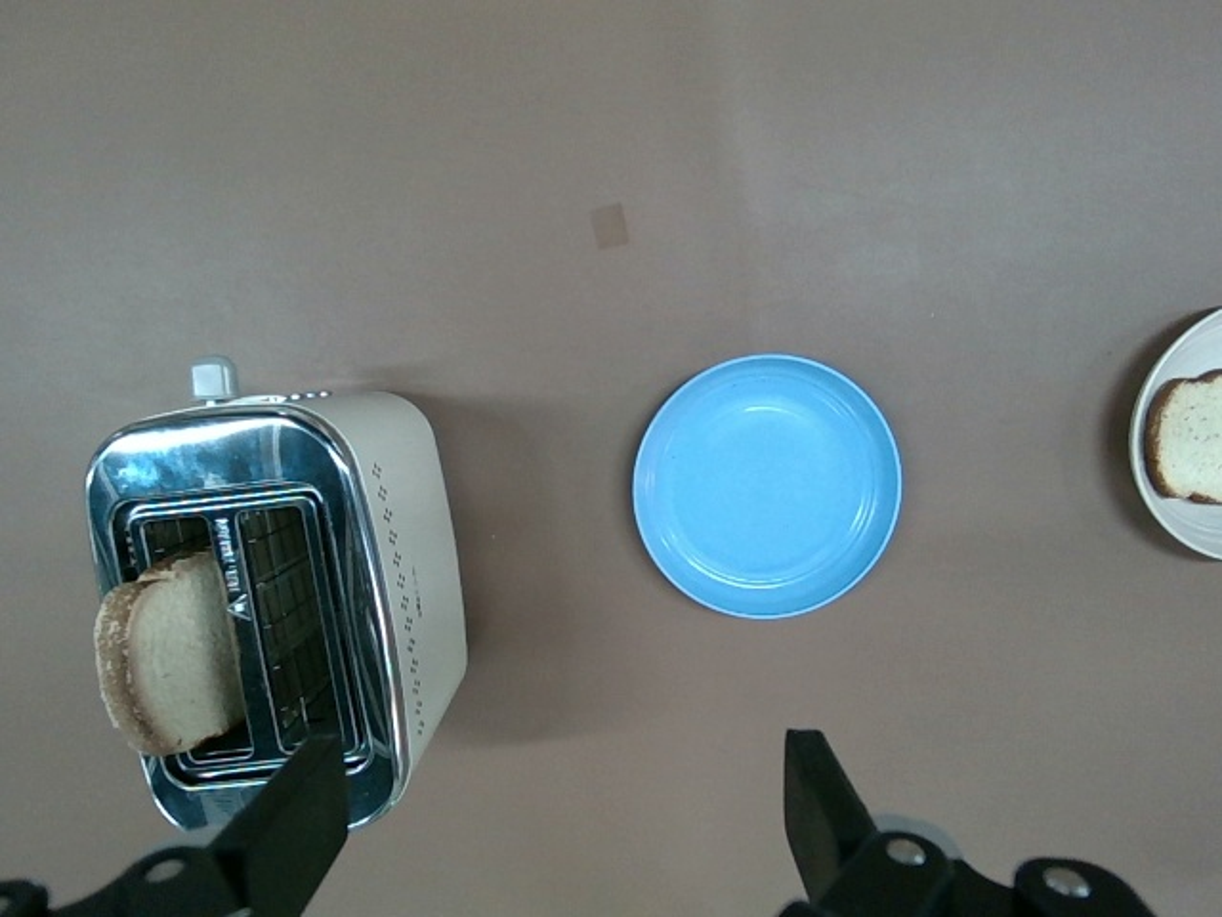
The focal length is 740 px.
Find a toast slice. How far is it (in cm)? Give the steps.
Pixel: (163, 635)
Edge pixels: (149, 568), (185, 750)
Span in the image = √((185 − 149)² + (750 − 568)²) = 186 px
True span ≈ 9.7 cm
Depth = focal length × true span / span in the image = 740 × 9.7 / 186 = 38.6 cm
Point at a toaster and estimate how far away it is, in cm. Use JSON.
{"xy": [312, 491], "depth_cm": 38.8}
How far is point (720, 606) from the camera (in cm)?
56.4
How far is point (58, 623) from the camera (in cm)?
59.1
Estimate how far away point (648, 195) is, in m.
0.541
